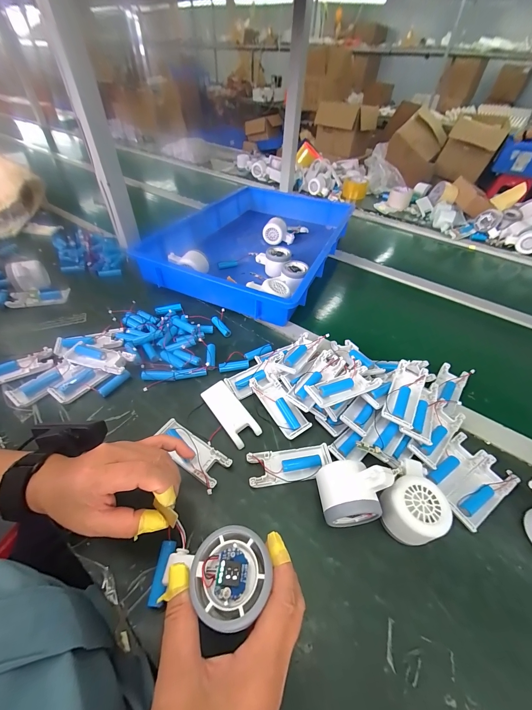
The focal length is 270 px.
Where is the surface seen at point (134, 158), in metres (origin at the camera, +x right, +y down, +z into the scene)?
(-0.680, -1.016, 1.397)

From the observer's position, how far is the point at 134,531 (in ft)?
0.771

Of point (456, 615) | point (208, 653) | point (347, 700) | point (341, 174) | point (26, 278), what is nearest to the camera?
point (208, 653)

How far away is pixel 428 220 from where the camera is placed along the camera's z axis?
3.107ft

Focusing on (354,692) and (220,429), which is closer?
(354,692)

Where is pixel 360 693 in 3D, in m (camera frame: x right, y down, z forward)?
(0.079, 0.280, 0.225)

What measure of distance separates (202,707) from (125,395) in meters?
0.340

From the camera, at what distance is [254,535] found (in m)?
0.211

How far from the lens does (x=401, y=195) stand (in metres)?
0.995

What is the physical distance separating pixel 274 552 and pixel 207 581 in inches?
2.06

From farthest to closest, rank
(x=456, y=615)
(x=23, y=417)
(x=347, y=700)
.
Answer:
(x=23, y=417) → (x=456, y=615) → (x=347, y=700)

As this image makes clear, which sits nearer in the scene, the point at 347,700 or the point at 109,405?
the point at 347,700

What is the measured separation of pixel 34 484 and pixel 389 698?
35.4 cm

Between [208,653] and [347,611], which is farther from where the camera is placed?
[347,611]

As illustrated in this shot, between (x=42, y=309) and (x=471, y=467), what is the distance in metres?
0.772

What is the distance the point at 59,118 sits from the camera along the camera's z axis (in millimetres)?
1947

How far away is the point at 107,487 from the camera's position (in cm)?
22.2

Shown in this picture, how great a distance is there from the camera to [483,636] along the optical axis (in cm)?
24.8

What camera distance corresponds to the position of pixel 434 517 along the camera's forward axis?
270 millimetres

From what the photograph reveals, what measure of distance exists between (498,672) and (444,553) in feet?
0.276

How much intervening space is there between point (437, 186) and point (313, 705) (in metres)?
1.252

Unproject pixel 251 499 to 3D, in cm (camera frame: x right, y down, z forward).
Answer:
(-1.7, 17.1, 32.2)

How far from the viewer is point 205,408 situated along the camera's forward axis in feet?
1.314
